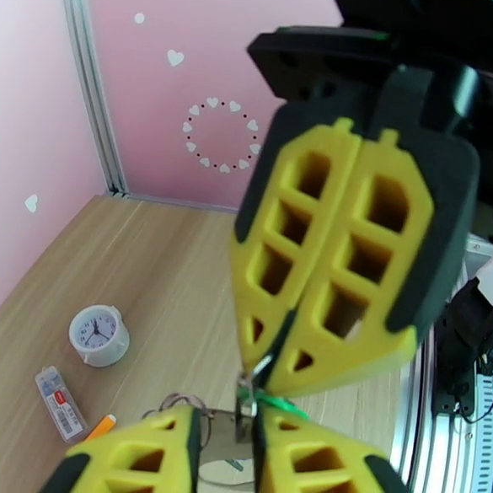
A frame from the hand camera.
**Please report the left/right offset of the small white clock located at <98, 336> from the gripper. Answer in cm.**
left 18.9 cm

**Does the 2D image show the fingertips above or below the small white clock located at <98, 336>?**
below

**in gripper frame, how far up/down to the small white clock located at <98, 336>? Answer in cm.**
down 25.9 cm

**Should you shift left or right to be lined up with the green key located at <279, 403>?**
right

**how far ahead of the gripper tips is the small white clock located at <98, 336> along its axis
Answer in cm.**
approx. 31.0 cm

